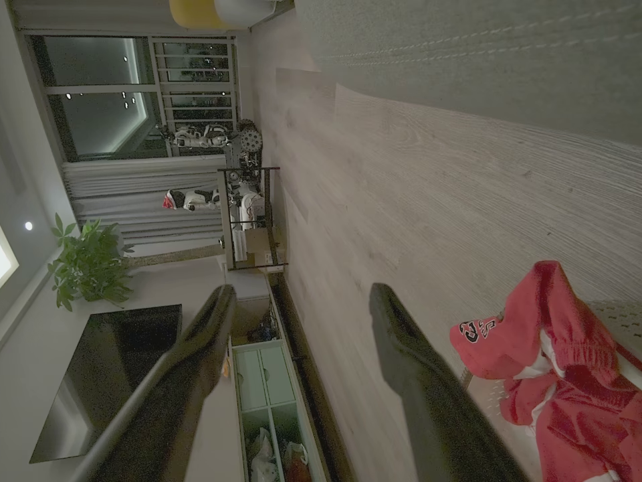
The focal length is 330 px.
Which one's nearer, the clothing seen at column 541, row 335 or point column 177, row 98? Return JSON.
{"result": "clothing seen at column 541, row 335"}
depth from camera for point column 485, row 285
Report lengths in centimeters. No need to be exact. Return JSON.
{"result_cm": 63}
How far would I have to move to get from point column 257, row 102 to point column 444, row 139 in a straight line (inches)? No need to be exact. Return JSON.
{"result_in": 111}
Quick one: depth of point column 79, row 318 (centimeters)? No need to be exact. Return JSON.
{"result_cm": 269}
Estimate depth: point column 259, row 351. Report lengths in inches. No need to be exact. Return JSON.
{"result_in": 78}
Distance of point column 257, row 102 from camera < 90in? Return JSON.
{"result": false}
